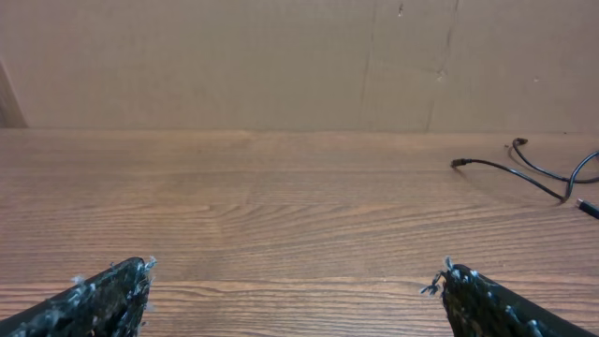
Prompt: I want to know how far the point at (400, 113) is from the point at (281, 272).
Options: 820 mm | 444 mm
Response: 444 mm

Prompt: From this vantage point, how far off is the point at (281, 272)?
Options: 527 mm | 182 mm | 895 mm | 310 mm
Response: 310 mm

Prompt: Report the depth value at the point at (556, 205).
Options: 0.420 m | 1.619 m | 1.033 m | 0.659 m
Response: 0.420 m

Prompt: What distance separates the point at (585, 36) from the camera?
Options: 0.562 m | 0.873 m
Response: 0.562 m

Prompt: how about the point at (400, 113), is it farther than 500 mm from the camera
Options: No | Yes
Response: Yes

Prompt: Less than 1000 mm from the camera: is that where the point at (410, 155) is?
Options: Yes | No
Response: Yes

